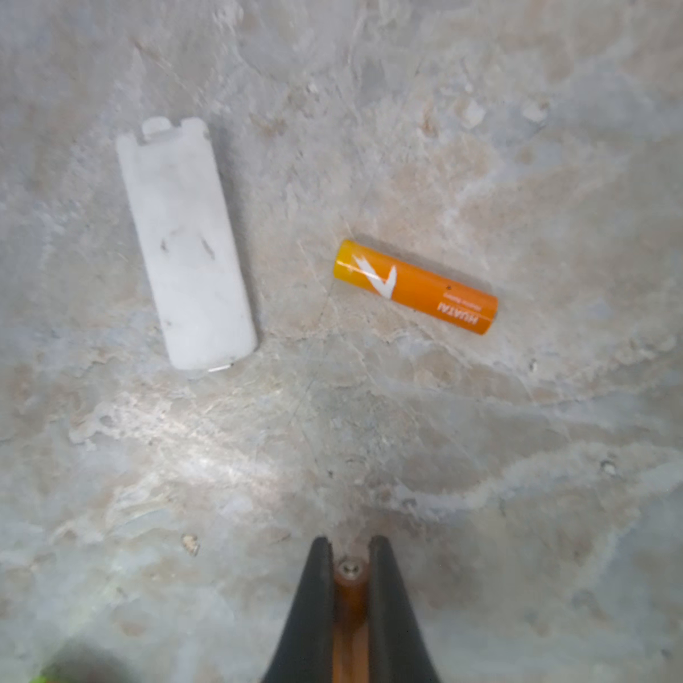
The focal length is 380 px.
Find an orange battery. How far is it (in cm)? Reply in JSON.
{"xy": [403, 283], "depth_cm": 9.7}
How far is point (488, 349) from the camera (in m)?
0.106
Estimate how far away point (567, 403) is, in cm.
10.5
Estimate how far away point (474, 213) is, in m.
0.104
